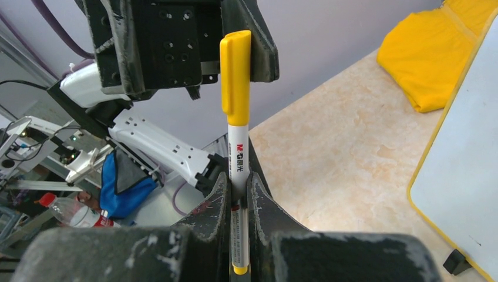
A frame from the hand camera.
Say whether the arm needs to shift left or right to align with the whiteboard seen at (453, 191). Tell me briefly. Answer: The whiteboard seen at (453, 191) lies to the gripper's right.
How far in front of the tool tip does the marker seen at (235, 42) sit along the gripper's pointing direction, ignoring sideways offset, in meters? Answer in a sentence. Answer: For the fingertips to be even with the marker seen at (235, 42), the arm must advance 0.020 meters.
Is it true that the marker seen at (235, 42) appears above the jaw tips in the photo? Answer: Yes.
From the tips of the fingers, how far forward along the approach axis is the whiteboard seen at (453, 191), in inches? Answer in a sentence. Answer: Depth-wise, along the approach, the whiteboard seen at (453, 191) lies in front of the fingers by 3.0 inches.
